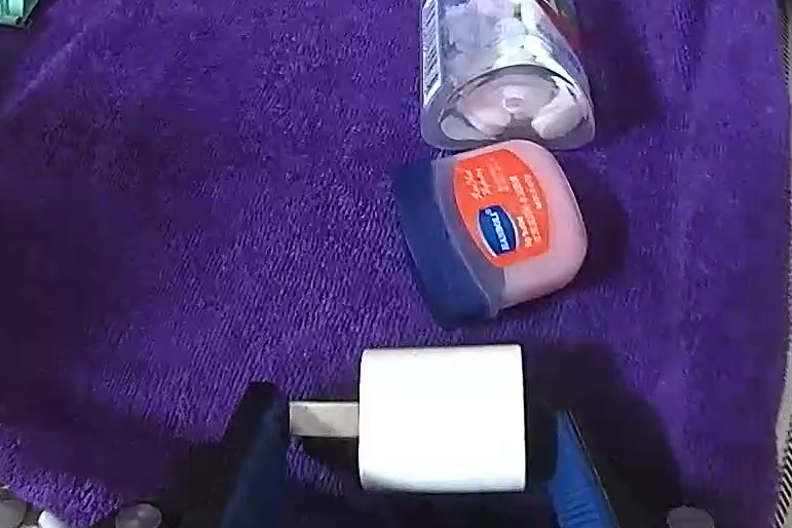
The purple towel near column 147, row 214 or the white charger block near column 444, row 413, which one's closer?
The white charger block.

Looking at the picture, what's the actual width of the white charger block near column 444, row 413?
2.7 centimetres.

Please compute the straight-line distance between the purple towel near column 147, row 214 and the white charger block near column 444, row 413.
9.6 centimetres.

